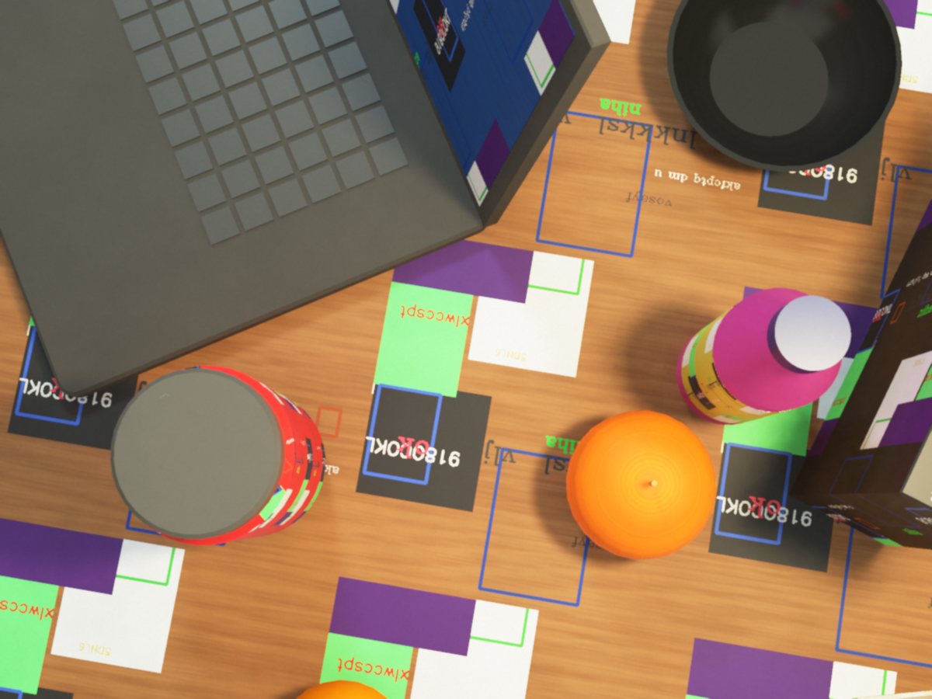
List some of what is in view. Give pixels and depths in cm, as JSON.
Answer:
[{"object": "bowl", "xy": [784, 77], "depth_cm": 64.6}, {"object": "jar", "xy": [216, 457], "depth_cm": 48.8}]

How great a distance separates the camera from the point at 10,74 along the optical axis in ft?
2.093

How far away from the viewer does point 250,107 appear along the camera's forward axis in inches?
24.99

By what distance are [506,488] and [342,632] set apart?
0.365ft

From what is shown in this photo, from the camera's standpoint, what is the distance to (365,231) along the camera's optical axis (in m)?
0.627

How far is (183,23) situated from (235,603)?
307mm

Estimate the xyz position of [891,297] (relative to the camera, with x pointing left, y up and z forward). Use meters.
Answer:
(-0.219, 0.027, 0.619)

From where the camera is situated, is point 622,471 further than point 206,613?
No

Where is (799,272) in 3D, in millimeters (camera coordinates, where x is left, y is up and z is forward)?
(-177, 41, 637)

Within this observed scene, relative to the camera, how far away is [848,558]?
61.8cm

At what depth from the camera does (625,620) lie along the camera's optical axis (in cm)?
61.4

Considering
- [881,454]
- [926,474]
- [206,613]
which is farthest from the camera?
[206,613]

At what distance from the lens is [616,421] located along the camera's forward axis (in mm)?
578

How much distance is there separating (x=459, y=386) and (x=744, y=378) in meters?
0.169

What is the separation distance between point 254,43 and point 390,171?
101 mm

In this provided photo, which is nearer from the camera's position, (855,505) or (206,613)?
(855,505)

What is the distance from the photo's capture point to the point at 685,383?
1.996 ft

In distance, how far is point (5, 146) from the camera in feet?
2.077
